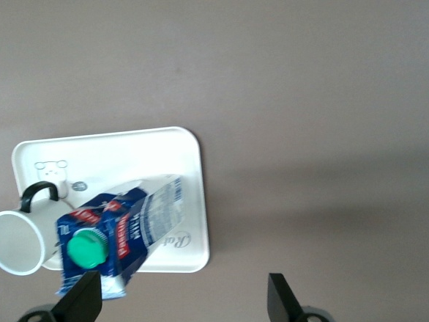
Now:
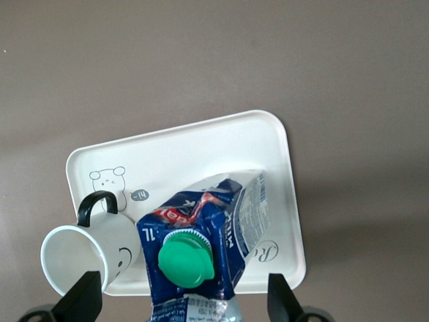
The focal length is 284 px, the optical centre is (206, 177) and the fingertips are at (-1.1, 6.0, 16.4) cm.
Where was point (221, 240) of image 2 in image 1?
[113, 237]
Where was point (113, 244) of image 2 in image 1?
[52, 228]
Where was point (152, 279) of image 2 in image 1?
[64, 261]
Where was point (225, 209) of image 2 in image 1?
[120, 215]
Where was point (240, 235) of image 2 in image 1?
[147, 229]
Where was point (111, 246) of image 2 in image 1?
[49, 229]
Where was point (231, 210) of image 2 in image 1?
[137, 212]
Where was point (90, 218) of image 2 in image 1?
[31, 205]
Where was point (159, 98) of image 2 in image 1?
[99, 106]
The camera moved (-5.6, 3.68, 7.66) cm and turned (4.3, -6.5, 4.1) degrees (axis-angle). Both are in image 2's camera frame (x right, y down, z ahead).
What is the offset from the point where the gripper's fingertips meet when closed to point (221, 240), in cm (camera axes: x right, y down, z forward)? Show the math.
In image 1: (113, 237)
Lens distortion: small
Corrected for the turn = (113, 237) rotated by (-4.3, 6.5, -4.1) degrees = (151, 263)
Parallax in x = 151 - 221 = -70 px
Pixels from centre = 151 - 206 = -55 px
Depth = (focal length * move right - pixels from centre * move ahead) / parallax = (284 * (-5.6) - (-55) * 7.66) / (-70) = (-1590.4 - (-421.3)) / (-70) = -1169.1 / (-70) = 16.7 cm
Right of the camera = (x - centre x) * depth / focal length = (221 - 206) * 16.7 / 284 = 0.9 cm
Down from the camera = (y - centre y) * depth / focal length = (240 - 177) * 16.7 / 284 = 3.7 cm
Offset = (right, down, depth) - fingertips = (0.9, 3.7, 16.7) - (-1.1, 6.0, 16.4) = (2.0, -2.3, 0.3) cm
Would the fingertips close on that exact spot? no
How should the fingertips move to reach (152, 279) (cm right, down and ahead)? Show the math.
In image 1: (64, 261)
Lens distortion: small
Corrected for the turn = (64, 261) rotated by (-4.3, 6.5, -4.1) degrees = (106, 289)
Parallax in x = 106 - 152 = -46 px
Pixels from centre = 106 - 206 = -100 px
Depth = (focal length * move right - pixels from centre * move ahead) / parallax = (284 * (-5.6) - (-100) * 7.66) / (-46) = (-1590.4 - (-766)) / (-46) = -824.4 / (-46) = 17.9 cm
Right of the camera = (x - centre x) * depth / focal length = (152 - 206) * 17.9 / 284 = -3.4 cm
Down from the camera = (y - centre y) * depth / focal length = (279 - 177) * 17.9 / 284 = 6.4 cm
Offset = (right, down, depth) - fingertips = (-3.4, 6.4, 17.9) - (-1.1, 6.0, 16.4) = (-2.3, 0.4, 1.5) cm
Would the fingertips close on that exact spot? maybe
